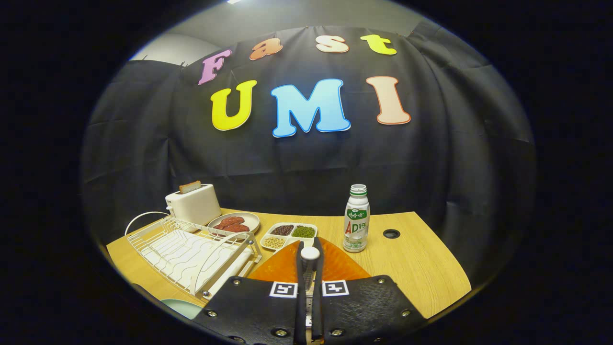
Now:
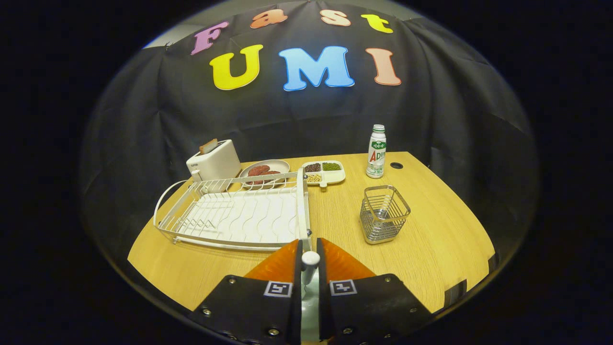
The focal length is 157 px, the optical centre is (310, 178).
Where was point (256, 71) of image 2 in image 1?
[248, 112]
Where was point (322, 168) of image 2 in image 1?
[291, 233]
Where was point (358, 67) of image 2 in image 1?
[356, 104]
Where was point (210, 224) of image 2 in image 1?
[163, 257]
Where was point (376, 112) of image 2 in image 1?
[378, 163]
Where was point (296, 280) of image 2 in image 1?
on the gripper
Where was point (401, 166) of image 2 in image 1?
[398, 233]
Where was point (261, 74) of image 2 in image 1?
[253, 115]
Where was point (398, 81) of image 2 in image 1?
[407, 118]
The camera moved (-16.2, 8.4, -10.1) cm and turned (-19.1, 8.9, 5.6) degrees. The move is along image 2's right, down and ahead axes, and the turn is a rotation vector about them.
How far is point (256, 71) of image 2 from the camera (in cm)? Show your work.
Match in image 1: (248, 112)
Lens distortion: too large to triangulate
Depth by eye ≈ 54.1 cm
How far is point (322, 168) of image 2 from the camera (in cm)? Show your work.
Match in image 1: (291, 233)
Lens distortion: too large to triangulate
Depth by eye ≈ 57.7 cm
